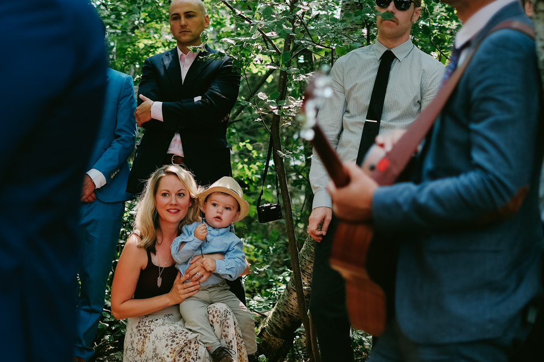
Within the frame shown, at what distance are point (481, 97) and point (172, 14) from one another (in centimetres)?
423

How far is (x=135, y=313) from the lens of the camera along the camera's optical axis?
483 centimetres

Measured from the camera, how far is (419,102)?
4384 mm

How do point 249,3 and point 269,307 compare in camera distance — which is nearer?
point 249,3

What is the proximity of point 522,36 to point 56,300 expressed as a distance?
4.36 feet

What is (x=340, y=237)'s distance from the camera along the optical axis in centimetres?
208

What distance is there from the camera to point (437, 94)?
6.77 ft

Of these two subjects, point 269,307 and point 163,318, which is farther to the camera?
point 269,307

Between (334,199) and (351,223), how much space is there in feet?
0.27

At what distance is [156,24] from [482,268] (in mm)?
10027

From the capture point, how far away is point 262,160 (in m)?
10.5

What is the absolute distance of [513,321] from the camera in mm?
1938

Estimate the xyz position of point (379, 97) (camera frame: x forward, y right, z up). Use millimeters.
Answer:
(4406, 622, 483)

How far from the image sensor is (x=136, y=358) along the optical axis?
15.8 feet

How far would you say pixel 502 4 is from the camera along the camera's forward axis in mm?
2080

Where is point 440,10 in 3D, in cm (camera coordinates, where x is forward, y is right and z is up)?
(620, 137, 139)

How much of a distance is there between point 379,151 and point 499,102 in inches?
15.8

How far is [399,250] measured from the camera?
207 cm

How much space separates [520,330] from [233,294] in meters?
3.34

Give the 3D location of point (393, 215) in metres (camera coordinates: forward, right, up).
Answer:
(1.93, 0.31, -0.09)

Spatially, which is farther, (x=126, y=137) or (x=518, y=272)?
(x=126, y=137)

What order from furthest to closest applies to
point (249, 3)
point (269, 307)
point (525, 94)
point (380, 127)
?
point (269, 307), point (249, 3), point (380, 127), point (525, 94)

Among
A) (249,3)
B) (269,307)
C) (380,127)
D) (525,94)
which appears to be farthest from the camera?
(269,307)
